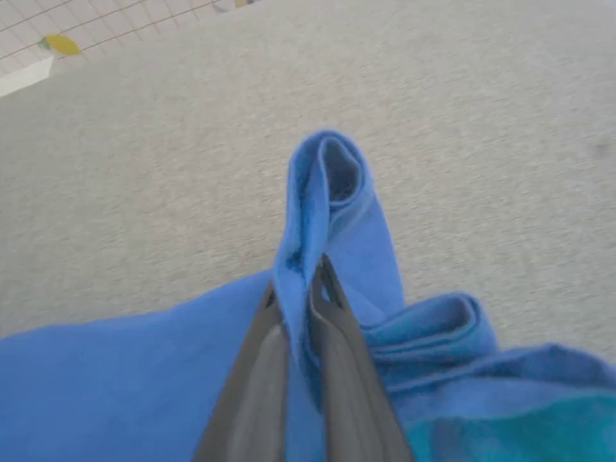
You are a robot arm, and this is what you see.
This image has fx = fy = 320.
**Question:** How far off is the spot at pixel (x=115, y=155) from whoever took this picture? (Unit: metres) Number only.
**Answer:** 0.226

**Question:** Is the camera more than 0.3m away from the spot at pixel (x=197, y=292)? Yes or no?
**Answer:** no

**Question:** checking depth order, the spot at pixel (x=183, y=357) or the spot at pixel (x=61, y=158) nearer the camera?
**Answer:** spot at pixel (x=183, y=357)

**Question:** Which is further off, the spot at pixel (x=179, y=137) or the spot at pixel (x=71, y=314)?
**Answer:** spot at pixel (x=179, y=137)

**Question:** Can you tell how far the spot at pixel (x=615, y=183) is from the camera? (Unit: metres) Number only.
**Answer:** 0.180

